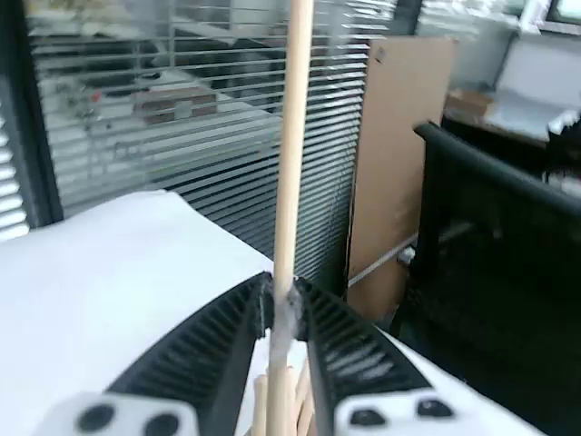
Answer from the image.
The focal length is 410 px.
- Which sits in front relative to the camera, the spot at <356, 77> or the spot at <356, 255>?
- the spot at <356, 77>
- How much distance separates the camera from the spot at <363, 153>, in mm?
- 1121mm
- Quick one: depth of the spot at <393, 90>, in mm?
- 1140mm
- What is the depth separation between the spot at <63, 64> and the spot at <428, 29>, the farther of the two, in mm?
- 698mm
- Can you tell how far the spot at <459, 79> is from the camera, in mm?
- 1611mm
